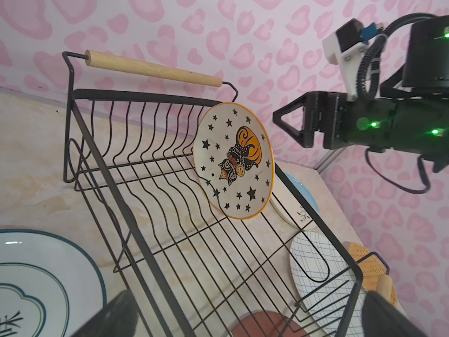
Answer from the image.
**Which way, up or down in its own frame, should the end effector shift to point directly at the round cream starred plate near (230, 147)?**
Down

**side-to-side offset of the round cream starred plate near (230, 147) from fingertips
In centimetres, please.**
Left by 2.6 centimetres

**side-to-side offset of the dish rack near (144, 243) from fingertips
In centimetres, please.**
Left by 9.8 centimetres

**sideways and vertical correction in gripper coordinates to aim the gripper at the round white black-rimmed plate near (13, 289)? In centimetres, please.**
Left by 26.8 centimetres, down by 15.0 centimetres

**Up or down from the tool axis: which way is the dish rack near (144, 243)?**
Down

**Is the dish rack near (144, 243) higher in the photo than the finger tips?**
Yes

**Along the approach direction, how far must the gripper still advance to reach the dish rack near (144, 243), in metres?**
Approx. 0.116 metres

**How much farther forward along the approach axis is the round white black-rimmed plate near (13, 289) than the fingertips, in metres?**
Approx. 0.128 metres

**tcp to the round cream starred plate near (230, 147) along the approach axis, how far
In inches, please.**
Approx. 15.3 inches

